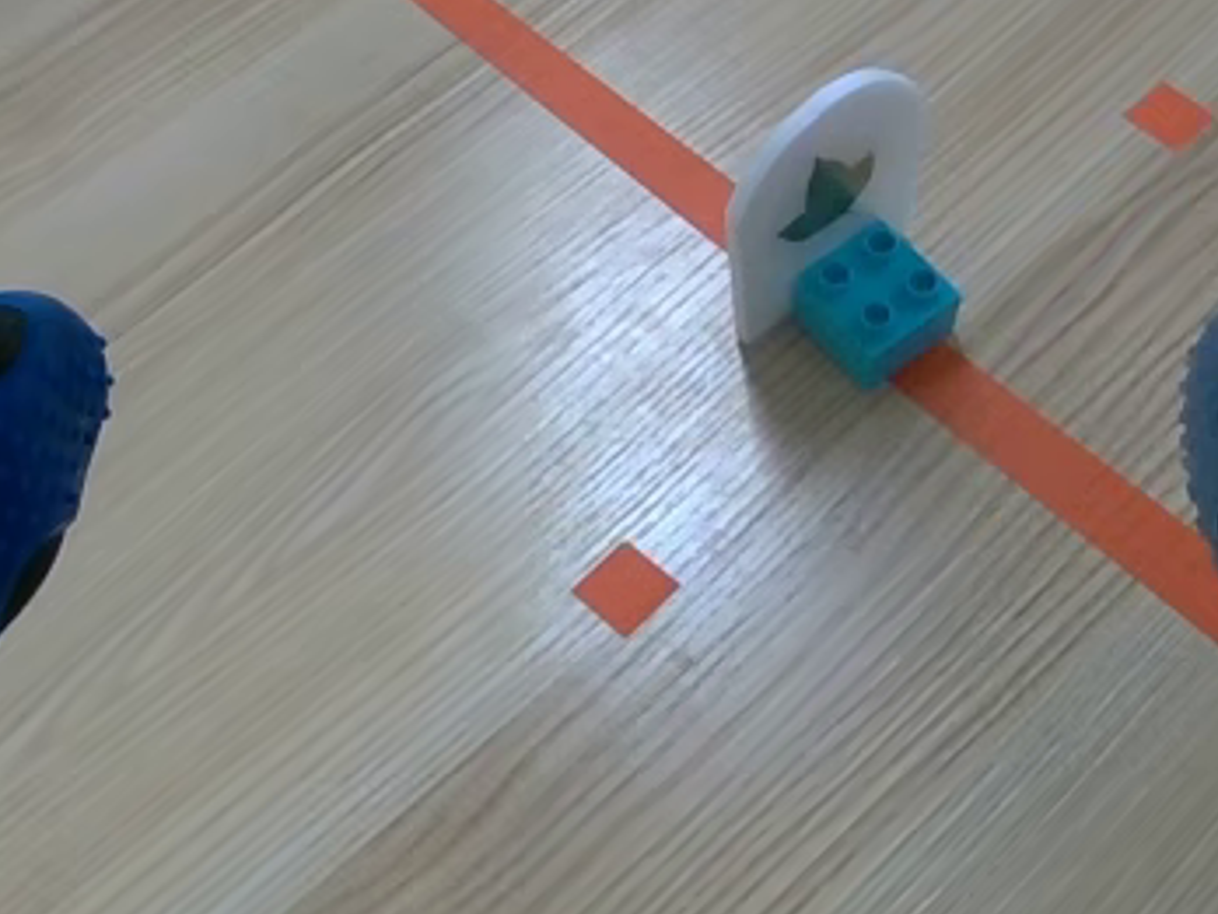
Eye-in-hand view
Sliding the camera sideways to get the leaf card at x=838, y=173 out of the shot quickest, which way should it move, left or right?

left

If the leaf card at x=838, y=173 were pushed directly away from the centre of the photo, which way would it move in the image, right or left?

right

